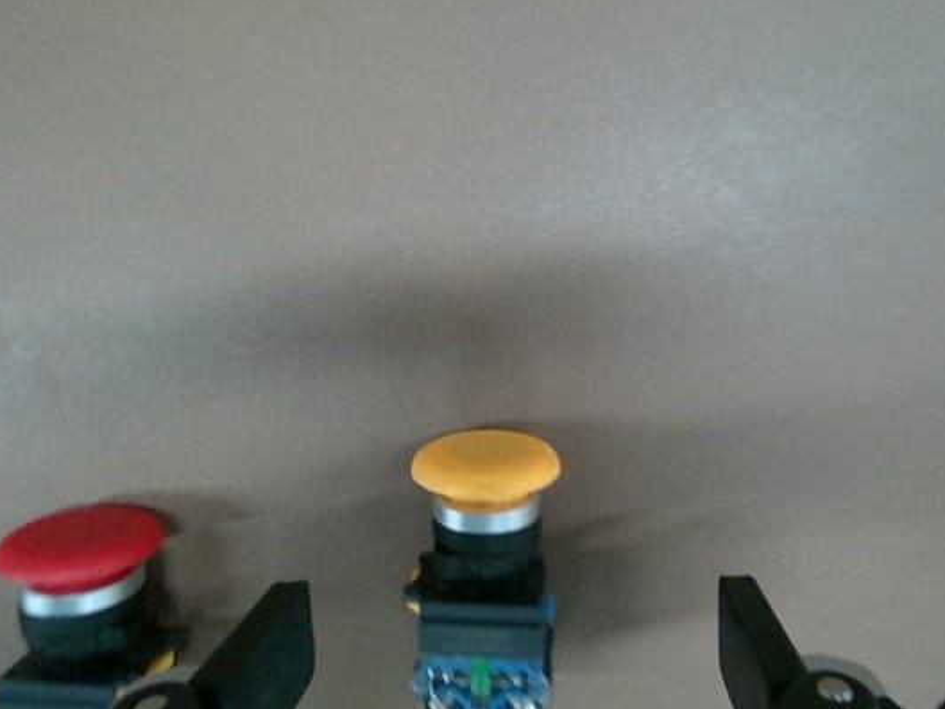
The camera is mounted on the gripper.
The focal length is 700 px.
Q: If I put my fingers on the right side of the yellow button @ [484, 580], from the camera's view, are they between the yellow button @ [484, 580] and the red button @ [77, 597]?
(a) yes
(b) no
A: b
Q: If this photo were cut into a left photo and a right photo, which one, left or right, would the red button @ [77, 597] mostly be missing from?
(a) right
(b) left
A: a
